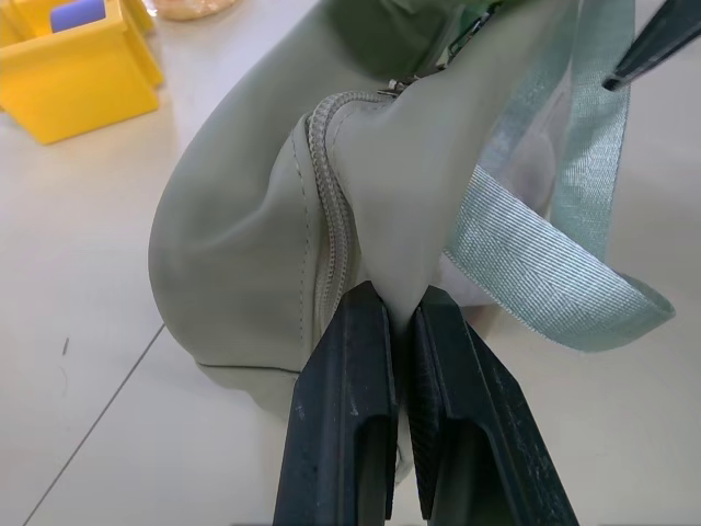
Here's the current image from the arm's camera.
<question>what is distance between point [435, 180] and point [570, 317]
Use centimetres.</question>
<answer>4.9 cm or so.</answer>
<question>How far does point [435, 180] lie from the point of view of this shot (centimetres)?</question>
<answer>I'd say 7.7 cm.</answer>
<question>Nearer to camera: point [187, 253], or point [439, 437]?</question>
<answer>Point [439, 437] is the nearer one.</answer>
